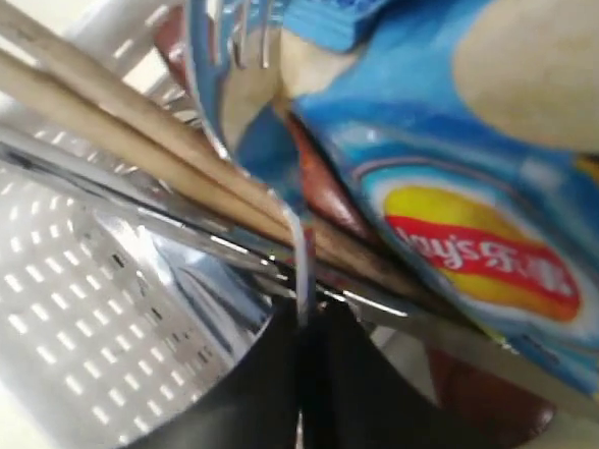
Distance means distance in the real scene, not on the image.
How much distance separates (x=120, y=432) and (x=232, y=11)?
0.337 feet

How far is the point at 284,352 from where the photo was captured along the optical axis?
3.55 inches

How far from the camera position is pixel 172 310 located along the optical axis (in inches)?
5.80

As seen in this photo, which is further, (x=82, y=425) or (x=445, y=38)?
(x=82, y=425)

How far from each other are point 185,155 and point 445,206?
5.3 cm

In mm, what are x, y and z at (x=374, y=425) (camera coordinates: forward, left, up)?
(67, -10, -26)

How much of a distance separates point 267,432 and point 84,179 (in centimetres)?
6.4

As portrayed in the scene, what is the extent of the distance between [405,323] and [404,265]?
16 millimetres

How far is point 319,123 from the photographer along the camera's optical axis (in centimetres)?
9.6

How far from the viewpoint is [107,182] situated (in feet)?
0.34

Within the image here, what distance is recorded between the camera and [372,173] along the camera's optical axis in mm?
95

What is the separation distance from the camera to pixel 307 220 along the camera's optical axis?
117 mm

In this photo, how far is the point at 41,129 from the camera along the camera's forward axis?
0.10 metres

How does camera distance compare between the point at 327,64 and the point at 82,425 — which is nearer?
the point at 327,64

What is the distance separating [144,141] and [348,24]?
0.152 feet

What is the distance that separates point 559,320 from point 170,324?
109 millimetres

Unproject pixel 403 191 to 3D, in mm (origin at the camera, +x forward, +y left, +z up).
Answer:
(94, -20, 6)

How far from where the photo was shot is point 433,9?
0.07 meters

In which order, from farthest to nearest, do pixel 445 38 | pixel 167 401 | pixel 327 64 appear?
pixel 167 401, pixel 327 64, pixel 445 38

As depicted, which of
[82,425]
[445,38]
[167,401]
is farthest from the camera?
[167,401]

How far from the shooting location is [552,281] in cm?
8.5

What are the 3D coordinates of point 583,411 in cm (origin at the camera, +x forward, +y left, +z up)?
(17.0, -9.4, -6.2)
